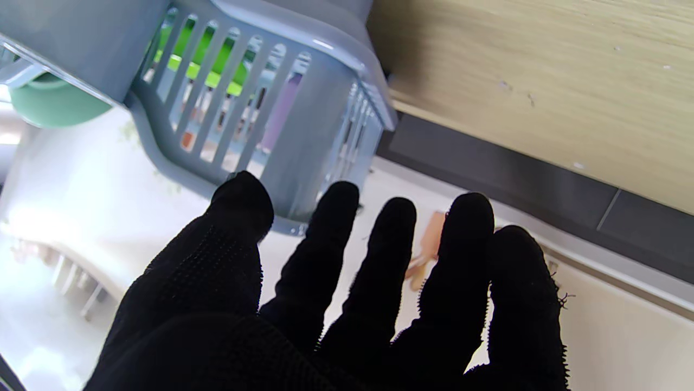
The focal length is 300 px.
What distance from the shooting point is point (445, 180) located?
0.58 metres

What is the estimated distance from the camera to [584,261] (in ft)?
1.58

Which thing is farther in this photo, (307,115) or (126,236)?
(126,236)

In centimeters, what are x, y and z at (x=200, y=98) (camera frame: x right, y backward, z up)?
(-10.7, -23.0, 7.9)

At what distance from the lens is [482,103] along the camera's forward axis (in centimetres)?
36.1

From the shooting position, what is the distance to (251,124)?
21.9cm

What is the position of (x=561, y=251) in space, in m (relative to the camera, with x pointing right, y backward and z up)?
(0.375, -0.493, -0.085)

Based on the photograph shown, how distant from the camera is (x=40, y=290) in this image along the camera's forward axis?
0.95 meters

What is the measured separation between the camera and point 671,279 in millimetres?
437

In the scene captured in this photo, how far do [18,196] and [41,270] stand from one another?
0.827 feet

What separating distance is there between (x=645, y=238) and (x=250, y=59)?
0.61m

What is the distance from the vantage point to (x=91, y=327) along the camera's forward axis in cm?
85.1

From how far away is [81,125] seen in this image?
88.2cm

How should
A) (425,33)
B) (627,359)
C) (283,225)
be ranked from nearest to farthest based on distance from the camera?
(283,225) → (425,33) → (627,359)

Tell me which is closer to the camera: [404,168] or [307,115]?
[307,115]

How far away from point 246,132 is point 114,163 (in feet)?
2.86

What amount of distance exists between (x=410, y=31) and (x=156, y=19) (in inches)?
8.36

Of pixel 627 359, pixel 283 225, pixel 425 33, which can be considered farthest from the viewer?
pixel 627 359

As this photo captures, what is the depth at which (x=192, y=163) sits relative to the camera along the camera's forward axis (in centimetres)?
22.5

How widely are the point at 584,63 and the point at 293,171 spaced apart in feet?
0.73

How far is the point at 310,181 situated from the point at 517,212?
0.45 meters

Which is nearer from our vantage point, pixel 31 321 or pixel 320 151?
pixel 320 151

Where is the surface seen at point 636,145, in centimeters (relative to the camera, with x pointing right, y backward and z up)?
(30.0, -29.3, 5.6)
